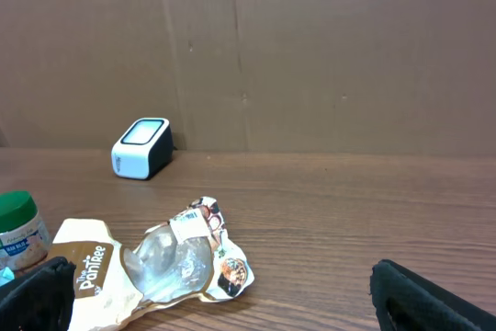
the jar offset from fingertips along pointing direction: 21.8 cm
required lateral move for the jar: Left
